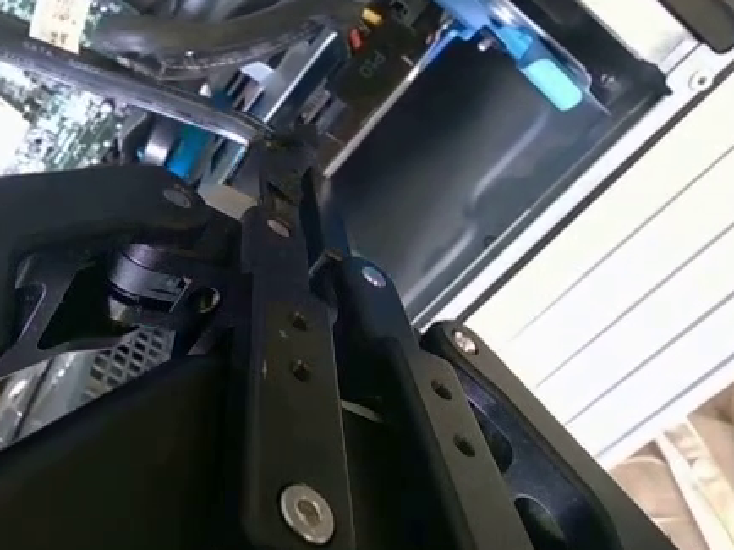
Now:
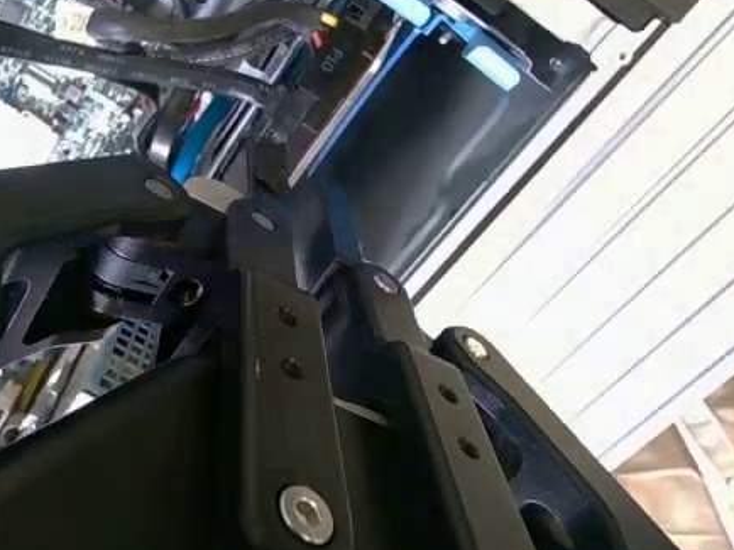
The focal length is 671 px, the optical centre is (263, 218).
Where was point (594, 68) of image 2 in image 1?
[668, 92]
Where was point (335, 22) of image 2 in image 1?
[378, 21]
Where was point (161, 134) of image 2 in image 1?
[159, 136]
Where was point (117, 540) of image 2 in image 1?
on the gripper
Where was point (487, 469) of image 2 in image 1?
on the gripper
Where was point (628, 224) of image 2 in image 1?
[625, 242]
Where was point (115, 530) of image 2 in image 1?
on the gripper
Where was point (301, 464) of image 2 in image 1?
on the gripper
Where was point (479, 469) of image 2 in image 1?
on the gripper
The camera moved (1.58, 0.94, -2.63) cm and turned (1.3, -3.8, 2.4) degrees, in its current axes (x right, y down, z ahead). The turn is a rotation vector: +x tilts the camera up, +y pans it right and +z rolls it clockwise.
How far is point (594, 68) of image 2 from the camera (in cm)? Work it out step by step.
Match in image 1: (668, 92)
Lens distortion: small
With the camera's turn undone = (668, 92) rotated by (-1.3, 3.8, -2.4) degrees = (724, 84)
Shift in x = 724 - 594 = 130 px
Pixels from centre = 724 - 263 = 461 px
Depth = (focal length · move right - pixels from centre · move ahead) / shift = (671 · 1.58 - 461 · (-2.63)) / 130 = (1060.18 - (-1212.43)) / 130 = 2272.61 / 130 = 17.5 cm
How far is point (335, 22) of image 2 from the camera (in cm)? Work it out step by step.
Match in image 1: (378, 21)
Lens distortion: small
With the camera's turn undone = (378, 21) rotated by (-1.3, 3.8, -2.4) degrees = (415, 29)
Shift in x = 415 - 335 = 80 px
Pixels from centre = 415 - 263 = 152 px
Depth = (focal length · move right - pixels from centre · move ahead) / shift = (671 · 1.58 - 152 · (-2.63)) / 80 = (1060.18 - (-399.76)) / 80 = 1459.94 / 80 = 18.2 cm
